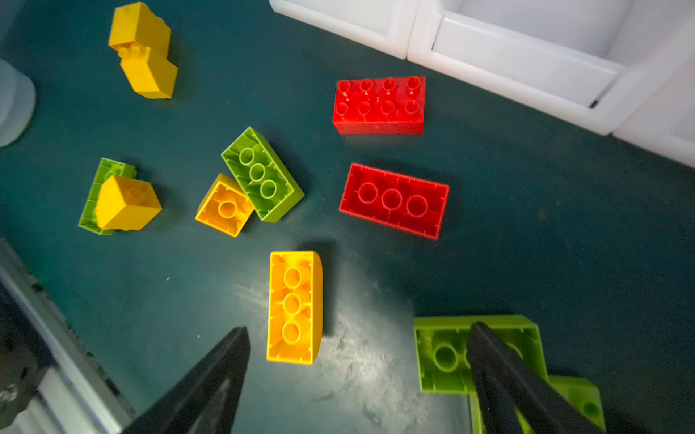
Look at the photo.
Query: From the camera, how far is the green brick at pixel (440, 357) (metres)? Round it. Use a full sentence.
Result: From the lens, the green brick at pixel (440, 357) is about 0.14m away.
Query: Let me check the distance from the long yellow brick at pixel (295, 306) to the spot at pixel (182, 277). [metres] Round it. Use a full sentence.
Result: The 3D distance between the long yellow brick at pixel (295, 306) and the spot at pixel (182, 277) comes to 0.12m.
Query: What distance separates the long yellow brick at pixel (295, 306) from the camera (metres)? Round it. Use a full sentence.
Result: The estimated depth of the long yellow brick at pixel (295, 306) from the camera is 0.17m.
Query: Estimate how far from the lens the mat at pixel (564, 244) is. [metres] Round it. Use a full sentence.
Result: The distance from the camera to the mat at pixel (564, 244) is 0.15m.
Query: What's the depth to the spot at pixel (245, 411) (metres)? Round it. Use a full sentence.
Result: In camera coordinates, the spot at pixel (245, 411) has a depth of 0.18m.
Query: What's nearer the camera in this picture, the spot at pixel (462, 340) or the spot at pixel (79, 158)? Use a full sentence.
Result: Of the spot at pixel (462, 340) and the spot at pixel (79, 158), the lower depth value goes to the spot at pixel (462, 340).
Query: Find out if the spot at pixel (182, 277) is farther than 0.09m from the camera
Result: Yes.
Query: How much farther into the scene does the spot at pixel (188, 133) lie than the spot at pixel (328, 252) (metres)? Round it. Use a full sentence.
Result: The spot at pixel (188, 133) is farther from the camera than the spot at pixel (328, 252) by 0.05m.
